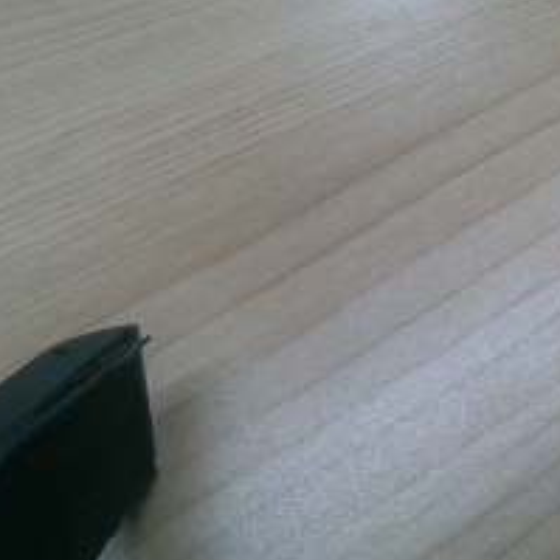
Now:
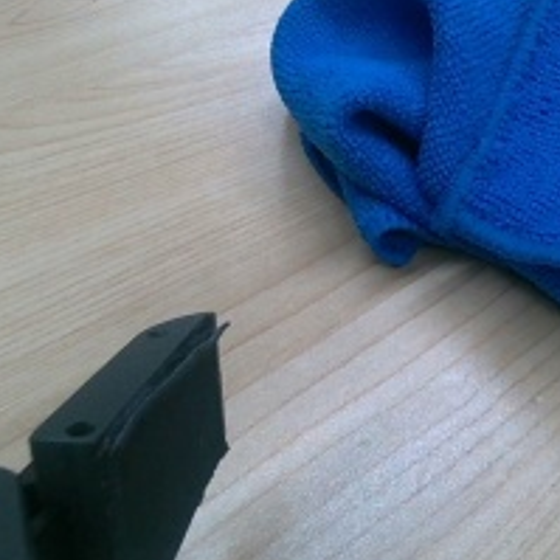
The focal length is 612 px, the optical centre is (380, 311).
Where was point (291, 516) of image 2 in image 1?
out of view
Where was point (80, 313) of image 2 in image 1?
[347, 89]
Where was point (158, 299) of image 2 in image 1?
[435, 78]
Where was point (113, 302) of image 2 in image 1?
[384, 78]
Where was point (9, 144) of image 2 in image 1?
out of view
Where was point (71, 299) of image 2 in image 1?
[335, 74]
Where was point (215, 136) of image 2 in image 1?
out of view
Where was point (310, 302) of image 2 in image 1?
out of view
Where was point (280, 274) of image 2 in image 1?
out of view
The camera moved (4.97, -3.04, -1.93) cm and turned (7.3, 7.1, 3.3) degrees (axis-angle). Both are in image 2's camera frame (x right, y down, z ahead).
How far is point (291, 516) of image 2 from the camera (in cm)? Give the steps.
Match in image 1: out of view, so can't triangulate
Estimated depth ≈ 12.9 cm
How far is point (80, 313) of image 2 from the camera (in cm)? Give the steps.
Match in image 1: (347, 89)
Lens distortion: small
Without the rotation = (347, 89) rotated by (-7.3, -7.1, -3.3) degrees = (262, 175)
Parallax in x = 262 − 80 = 182 px
Pixels from centre = 262 − 380 = -118 px
Depth = (focal length × move right − pixels from centre × move ahead) / parallax = (612 × 4.97 − (-118) × (-1.93)) / 182 = (3041.64 − 227.74) / 182 = 2813.9 / 182 = 15.5 cm
